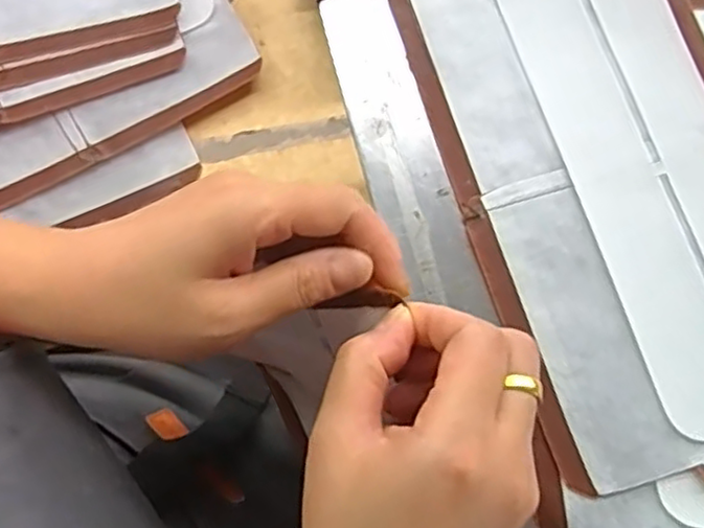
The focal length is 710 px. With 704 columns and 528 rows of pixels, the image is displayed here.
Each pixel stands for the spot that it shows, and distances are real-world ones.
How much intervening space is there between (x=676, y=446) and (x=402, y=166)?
15.1cm

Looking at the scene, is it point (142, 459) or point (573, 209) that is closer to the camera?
point (573, 209)

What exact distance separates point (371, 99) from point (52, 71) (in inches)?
8.22

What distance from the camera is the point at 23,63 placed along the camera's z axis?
0.392m

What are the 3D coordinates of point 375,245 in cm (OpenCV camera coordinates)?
(0.7, -0.7, 24.3)

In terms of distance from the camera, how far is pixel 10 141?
38.8cm

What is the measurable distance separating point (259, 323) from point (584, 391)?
13.2cm

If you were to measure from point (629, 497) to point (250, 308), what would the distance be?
0.526ft

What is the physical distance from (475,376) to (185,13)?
1.038ft

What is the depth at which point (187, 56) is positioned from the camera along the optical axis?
1.379ft

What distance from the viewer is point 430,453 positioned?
0.198 m

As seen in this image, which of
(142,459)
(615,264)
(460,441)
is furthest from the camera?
(142,459)

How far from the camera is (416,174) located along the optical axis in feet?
0.971

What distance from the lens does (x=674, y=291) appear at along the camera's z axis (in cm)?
28.7

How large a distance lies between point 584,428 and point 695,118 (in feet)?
0.454

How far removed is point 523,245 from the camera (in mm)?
289

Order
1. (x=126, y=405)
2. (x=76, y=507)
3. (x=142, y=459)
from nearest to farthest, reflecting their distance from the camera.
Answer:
(x=76, y=507) < (x=142, y=459) < (x=126, y=405)

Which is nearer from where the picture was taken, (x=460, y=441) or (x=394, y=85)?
(x=460, y=441)

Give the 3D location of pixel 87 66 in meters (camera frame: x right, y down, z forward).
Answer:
(-0.156, -0.116, 0.404)

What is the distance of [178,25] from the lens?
41.9cm

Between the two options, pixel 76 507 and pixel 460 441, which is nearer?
pixel 460 441

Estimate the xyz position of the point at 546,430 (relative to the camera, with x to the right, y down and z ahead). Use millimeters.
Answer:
(75, 64, 279)

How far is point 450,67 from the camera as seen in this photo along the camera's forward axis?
30.7 cm
